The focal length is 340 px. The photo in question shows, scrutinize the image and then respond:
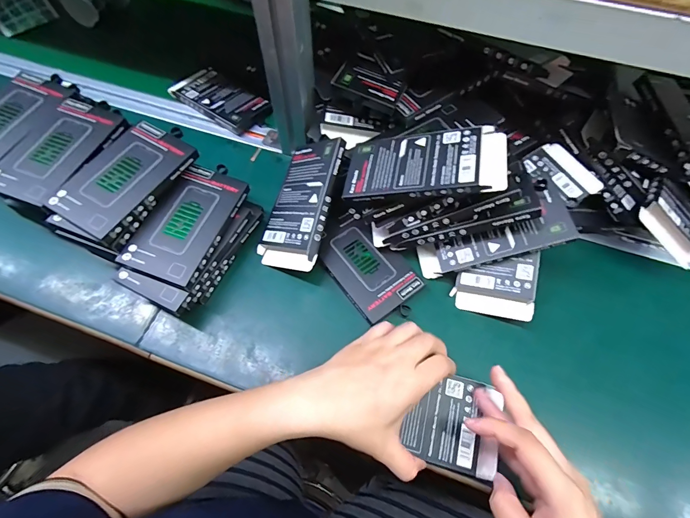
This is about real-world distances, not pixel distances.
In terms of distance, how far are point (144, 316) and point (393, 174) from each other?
306 millimetres

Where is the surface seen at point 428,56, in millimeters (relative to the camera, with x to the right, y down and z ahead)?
(95, -228, 379)

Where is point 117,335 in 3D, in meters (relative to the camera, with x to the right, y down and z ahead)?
(-0.241, 0.081, 0.356)

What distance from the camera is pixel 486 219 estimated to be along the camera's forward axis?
1.112 ft

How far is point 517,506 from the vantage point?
24.6cm

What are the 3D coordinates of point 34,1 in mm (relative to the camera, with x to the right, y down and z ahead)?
(-522, -433, 566)

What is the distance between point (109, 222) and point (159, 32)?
71.5 cm

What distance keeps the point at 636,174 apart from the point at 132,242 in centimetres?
55.5

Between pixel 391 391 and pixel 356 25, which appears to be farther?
pixel 356 25

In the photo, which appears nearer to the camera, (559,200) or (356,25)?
(559,200)

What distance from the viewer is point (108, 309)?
366 millimetres

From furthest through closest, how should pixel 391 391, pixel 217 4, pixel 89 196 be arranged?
pixel 217 4, pixel 89 196, pixel 391 391

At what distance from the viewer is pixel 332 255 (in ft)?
1.264

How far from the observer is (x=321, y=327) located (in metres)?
0.369

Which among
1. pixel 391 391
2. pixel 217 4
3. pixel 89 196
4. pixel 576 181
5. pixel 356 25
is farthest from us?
pixel 217 4

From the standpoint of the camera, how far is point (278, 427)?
0.267 metres

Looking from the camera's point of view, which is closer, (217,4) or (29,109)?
(29,109)

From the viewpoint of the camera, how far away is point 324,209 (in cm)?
36.4

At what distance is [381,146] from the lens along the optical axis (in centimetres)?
36.3

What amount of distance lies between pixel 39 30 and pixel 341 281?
71.3cm

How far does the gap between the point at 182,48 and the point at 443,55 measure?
0.761 m

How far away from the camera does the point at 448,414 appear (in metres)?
0.309

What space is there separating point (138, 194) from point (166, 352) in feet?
0.530
